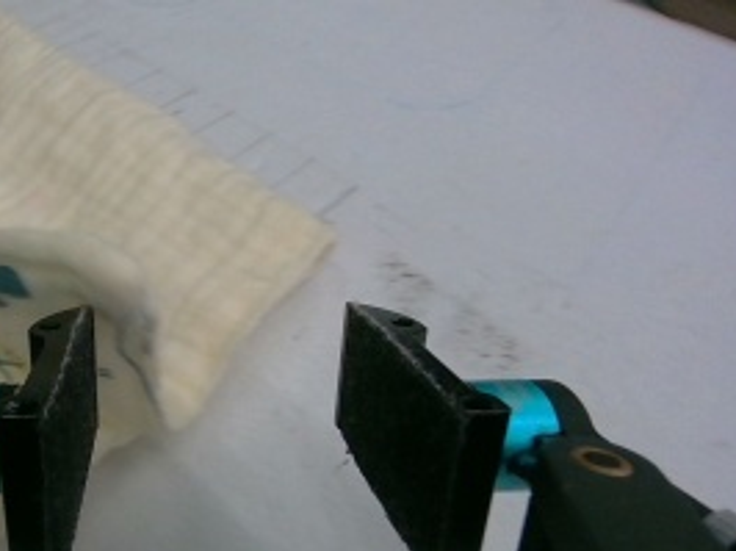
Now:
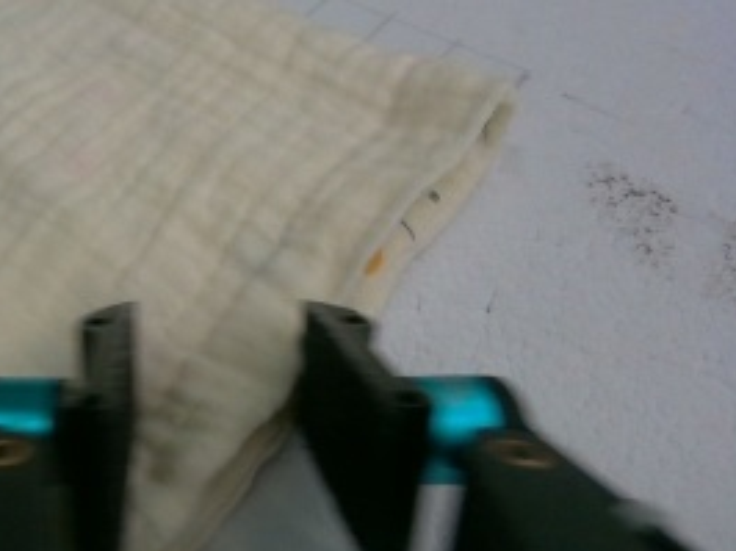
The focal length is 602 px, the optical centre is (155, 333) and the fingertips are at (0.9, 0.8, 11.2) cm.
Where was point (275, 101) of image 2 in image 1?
[167, 205]
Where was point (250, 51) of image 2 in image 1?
[150, 161]
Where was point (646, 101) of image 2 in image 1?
[429, 216]
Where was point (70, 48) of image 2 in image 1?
[16, 157]
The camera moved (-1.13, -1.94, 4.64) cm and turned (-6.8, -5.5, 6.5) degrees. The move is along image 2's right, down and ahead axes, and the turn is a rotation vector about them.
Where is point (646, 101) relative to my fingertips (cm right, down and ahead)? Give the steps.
In image 1: (429, 216)
Lens distortion: small
Corrected for the turn = (429, 216) rotated by (6.8, 5.5, -6.5) degrees = (493, 95)
Disparity in x = 493 - 646 = -153 px
Pixels from centre = 493 - 155 = 338 px
Depth = (focal length × move right - pixels from centre × move ahead) / disparity = (602 × (-1.13) - 338 × 4.64) / (-153) = (-680.26 - 1568.32) / (-153) = -2248.58 / (-153) = 14.7 cm
Right of the camera = (x - centre x) × depth / focal length = (646 - 155) × 14.7 / 602 = 12.0 cm
Down from the camera = (y - centre y) × depth / focal length = (101 - 333) × 14.7 / 602 = -5.7 cm
From the fingertips = (right, down, depth) - fingertips = (12.0, -5.7, 14.7) - (0.9, 0.8, 11.2) = (11.1, -6.5, 3.5) cm
Between the fingers? no
